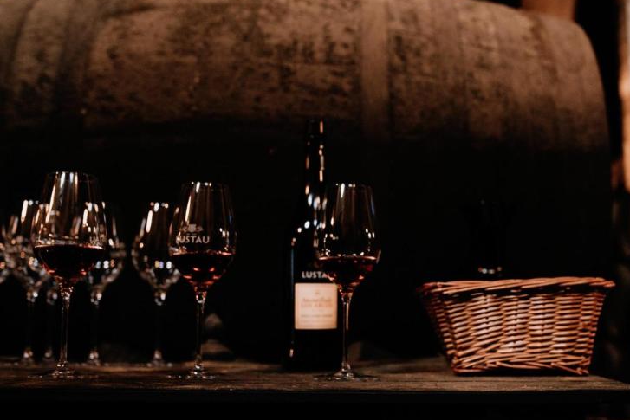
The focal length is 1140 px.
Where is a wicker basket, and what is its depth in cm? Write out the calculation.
Pixel: (516, 322)
Edge pixels: (433, 322), (596, 322)
Span in the image = 596 - 433 = 163 px
True span: about 18.3 cm
Distance = focal length * true span / span in the image = 1140 * 18.3 / 163 = 128.0 cm
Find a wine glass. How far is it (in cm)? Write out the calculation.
Pixel: (69, 241)
Edge pixels: (61, 378), (73, 173)
Span in the image = sqrt((73 - 61)^2 + (378 - 173)^2) = 205 px
True span: about 22.6 cm
Distance = focal length * true span / span in the image = 1140 * 22.6 / 205 = 125.7 cm
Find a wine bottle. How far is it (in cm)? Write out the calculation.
Pixel: (310, 274)
Edge pixels: (312, 370), (315, 119)
Span in the image = sqrt((315 - 312)^2 + (370 - 119)^2) = 251 px
True span: about 30.8 cm
Distance = focal length * true span / span in the image = 1140 * 30.8 / 251 = 139.9 cm
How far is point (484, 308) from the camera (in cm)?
129.0
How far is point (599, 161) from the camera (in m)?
1.949
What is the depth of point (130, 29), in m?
1.726
